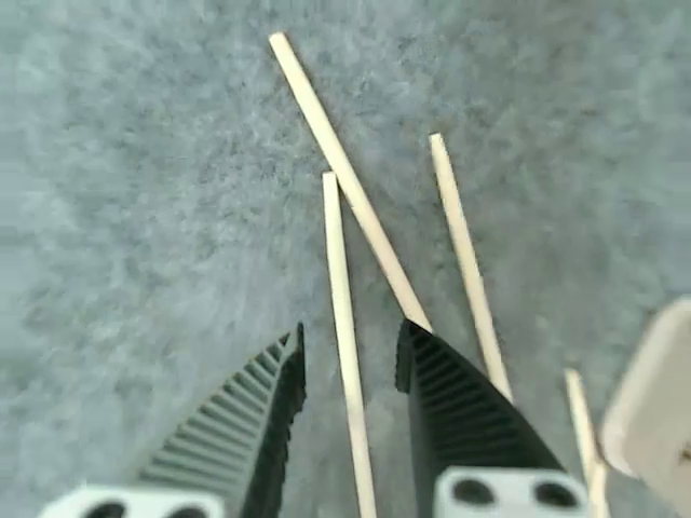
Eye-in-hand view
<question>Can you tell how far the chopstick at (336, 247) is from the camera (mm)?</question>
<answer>155 mm</answer>
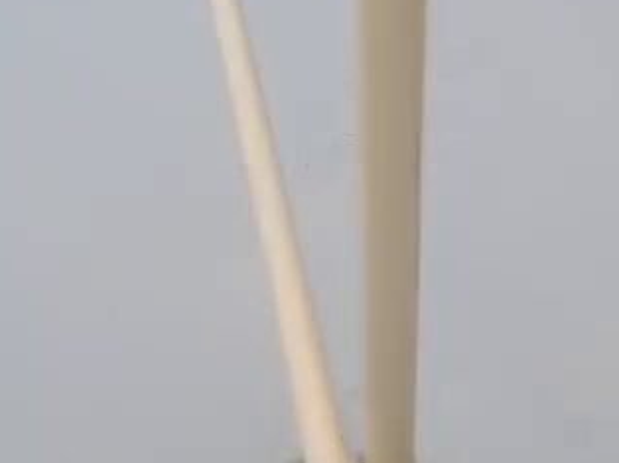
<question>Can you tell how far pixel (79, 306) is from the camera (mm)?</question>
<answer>403 mm</answer>
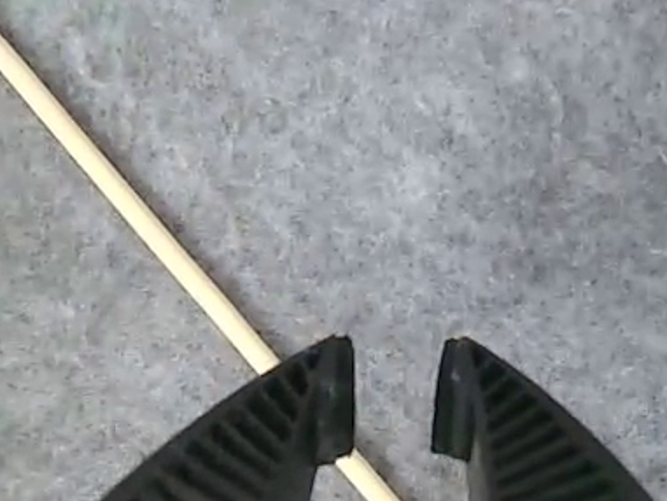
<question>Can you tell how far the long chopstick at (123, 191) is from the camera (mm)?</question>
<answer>190 mm</answer>
